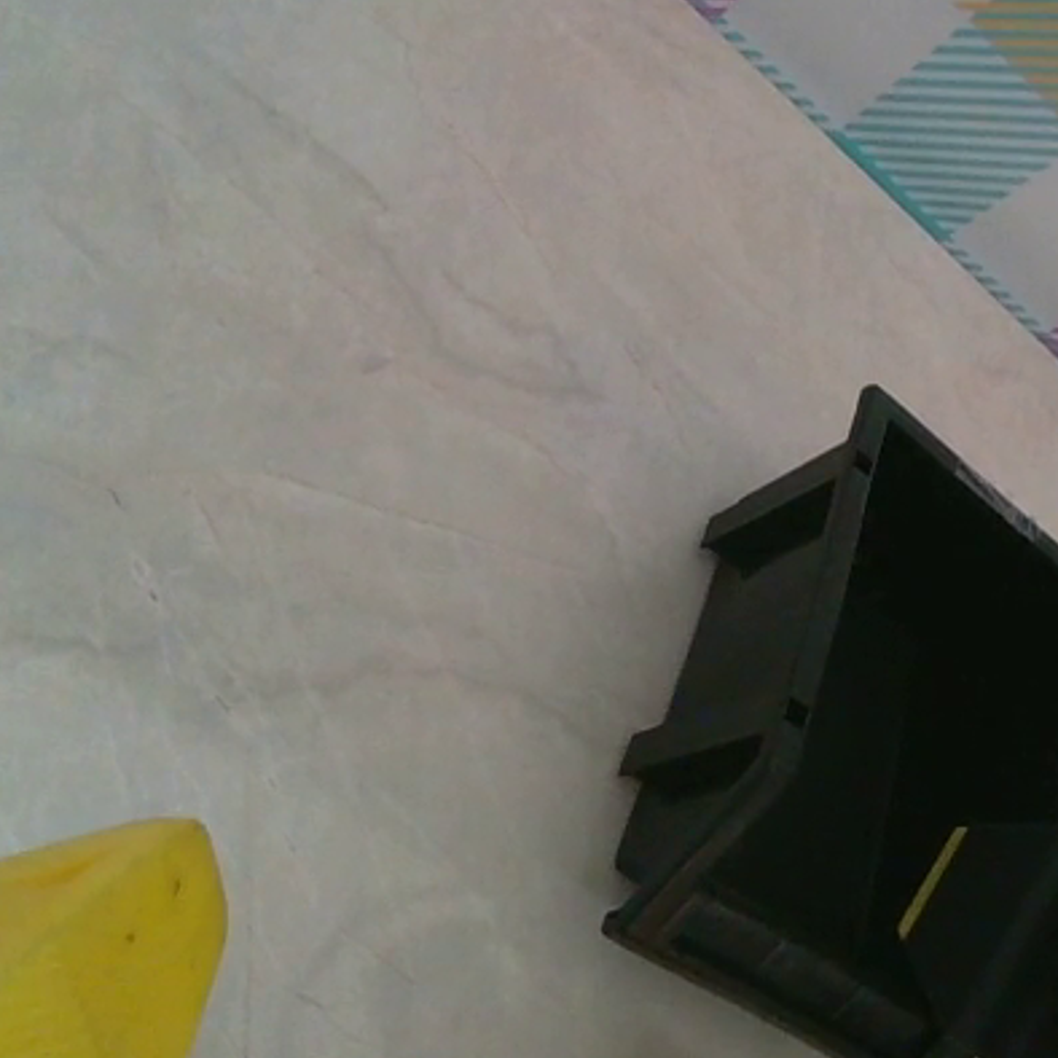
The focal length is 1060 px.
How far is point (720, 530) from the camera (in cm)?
37.5
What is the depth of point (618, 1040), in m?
0.294
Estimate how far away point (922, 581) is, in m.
0.401
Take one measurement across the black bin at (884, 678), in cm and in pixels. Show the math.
True size ≈ 18.1 cm
Opposite edges: (744, 1002), (980, 481)
Size in pixels = √((980 - 744)² + (1002 - 481)²) = 572 px
